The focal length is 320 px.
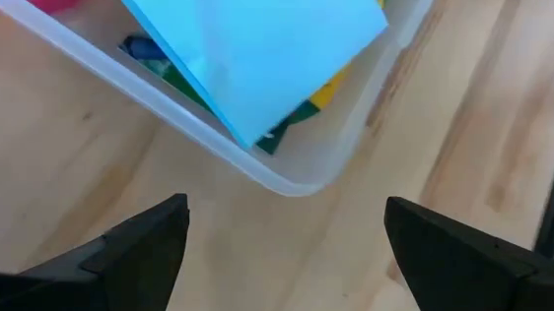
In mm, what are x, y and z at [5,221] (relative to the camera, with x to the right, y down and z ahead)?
(-90, 22, 101)

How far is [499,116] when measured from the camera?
0.684 ft

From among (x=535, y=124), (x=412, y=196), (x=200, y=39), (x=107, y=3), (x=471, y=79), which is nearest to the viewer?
(x=200, y=39)

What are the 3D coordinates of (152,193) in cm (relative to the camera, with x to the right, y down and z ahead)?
(-4.8, 1.5, 12.0)

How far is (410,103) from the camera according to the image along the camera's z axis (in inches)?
7.02

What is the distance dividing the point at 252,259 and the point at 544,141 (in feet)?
0.730

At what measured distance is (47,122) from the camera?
0.109m

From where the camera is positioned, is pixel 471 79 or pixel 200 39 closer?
pixel 200 39

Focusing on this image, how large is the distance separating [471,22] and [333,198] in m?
0.154

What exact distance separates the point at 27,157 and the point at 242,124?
7.6 centimetres

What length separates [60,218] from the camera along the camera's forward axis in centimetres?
10.7

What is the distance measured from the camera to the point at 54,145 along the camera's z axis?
109 mm

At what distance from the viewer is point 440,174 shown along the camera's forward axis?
0.182 m

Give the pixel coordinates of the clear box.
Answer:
(292,177)

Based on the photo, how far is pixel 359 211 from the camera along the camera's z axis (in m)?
0.157

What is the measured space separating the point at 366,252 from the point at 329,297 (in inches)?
1.11

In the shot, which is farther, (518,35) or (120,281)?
(518,35)

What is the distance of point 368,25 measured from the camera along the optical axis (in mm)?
118
